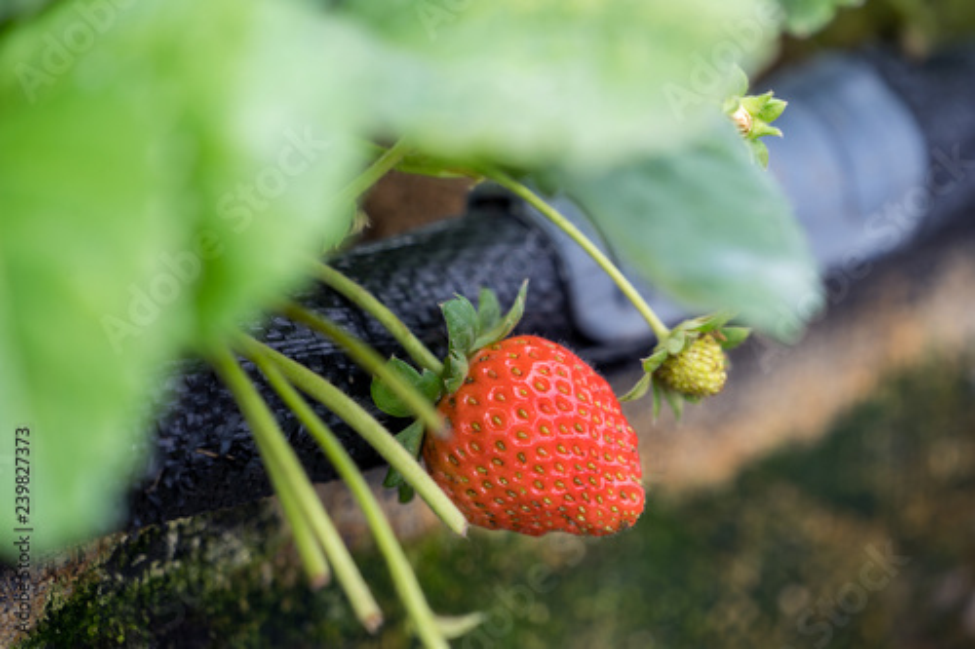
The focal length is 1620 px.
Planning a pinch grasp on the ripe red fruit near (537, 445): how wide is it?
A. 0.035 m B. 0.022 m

A. 0.035 m

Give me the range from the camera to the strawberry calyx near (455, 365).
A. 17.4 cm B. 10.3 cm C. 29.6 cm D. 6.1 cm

C. 29.6 cm

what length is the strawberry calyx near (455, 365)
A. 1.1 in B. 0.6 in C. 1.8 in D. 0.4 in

C. 1.8 in

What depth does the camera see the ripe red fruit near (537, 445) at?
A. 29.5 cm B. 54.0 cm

A. 29.5 cm

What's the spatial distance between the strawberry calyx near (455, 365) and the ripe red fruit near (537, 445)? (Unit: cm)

2.1 cm

